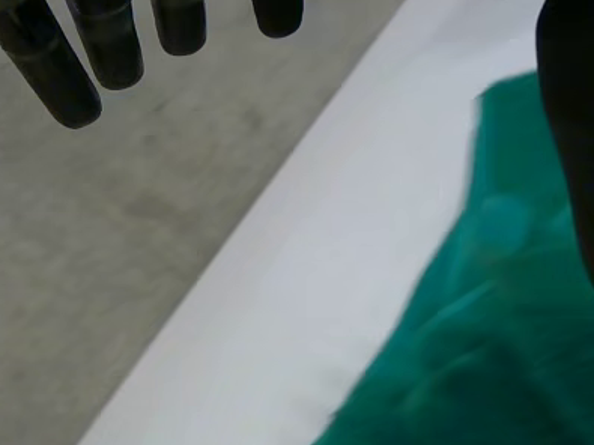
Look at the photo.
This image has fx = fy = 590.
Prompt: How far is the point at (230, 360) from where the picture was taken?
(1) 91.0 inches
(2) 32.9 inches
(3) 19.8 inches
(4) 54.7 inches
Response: (3) 19.8 inches

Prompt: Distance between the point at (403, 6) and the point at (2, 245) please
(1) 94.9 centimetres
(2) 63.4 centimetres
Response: (2) 63.4 centimetres

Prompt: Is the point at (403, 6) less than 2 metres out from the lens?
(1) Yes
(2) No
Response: (1) Yes

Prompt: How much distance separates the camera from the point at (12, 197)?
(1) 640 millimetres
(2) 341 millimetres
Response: (1) 640 millimetres

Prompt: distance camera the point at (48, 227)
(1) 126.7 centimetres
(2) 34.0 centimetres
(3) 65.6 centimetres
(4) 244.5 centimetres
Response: (3) 65.6 centimetres

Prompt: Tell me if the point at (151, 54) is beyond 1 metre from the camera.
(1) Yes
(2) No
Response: (2) No

